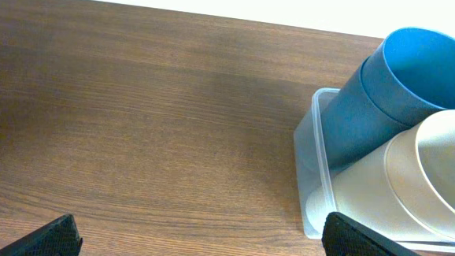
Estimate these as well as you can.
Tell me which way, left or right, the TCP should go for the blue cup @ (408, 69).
right

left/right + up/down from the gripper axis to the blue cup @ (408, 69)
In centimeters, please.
20.8 cm to the right / 2.1 cm up

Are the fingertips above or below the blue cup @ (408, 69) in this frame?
below

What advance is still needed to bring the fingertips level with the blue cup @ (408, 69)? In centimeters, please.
roughly 19.0 cm

